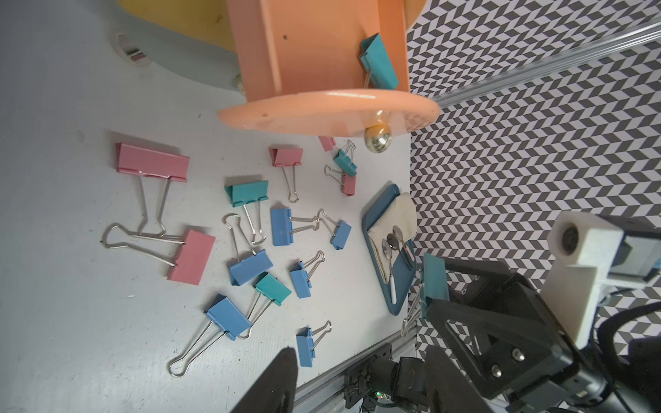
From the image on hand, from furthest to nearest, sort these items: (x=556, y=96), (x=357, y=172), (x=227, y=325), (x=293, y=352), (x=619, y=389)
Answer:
(x=556, y=96) → (x=357, y=172) → (x=227, y=325) → (x=619, y=389) → (x=293, y=352)

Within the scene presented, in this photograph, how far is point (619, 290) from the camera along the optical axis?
6.10 inches

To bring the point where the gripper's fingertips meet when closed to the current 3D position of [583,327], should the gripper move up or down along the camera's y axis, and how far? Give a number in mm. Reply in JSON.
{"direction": "down", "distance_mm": 20}

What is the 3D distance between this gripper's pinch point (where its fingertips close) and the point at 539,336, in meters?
0.139

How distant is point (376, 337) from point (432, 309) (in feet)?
1.579

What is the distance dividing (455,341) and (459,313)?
0.085 ft

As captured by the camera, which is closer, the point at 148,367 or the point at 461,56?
the point at 148,367

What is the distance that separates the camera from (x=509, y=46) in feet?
2.068

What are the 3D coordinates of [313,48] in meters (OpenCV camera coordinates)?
(-0.024, -0.117, 0.169)

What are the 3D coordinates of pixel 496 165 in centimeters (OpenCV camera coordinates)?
(46.4, -15.6, 72.2)

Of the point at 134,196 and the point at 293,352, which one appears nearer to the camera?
the point at 293,352

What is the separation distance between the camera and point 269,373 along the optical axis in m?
0.075

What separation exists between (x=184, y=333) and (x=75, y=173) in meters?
0.170

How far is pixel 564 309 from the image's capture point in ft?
0.565

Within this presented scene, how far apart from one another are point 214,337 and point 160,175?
0.597ft

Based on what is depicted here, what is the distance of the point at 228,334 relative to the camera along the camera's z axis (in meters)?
0.287

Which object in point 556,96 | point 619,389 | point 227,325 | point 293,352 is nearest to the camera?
point 293,352

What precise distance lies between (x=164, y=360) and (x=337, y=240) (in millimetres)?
301

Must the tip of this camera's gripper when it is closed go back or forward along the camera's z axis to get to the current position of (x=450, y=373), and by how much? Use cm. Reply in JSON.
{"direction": "back", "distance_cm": 2.1}

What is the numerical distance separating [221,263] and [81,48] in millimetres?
221

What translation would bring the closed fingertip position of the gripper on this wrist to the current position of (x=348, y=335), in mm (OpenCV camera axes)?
(3, 187, 407)

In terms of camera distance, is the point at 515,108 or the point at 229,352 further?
the point at 515,108

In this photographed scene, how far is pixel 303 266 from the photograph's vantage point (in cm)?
38.8

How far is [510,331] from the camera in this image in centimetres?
15.5

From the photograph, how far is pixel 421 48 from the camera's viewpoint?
25.08 inches

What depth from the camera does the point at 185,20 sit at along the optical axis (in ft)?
0.537

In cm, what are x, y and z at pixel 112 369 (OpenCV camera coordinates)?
(-21.0, 12.5, 20.5)
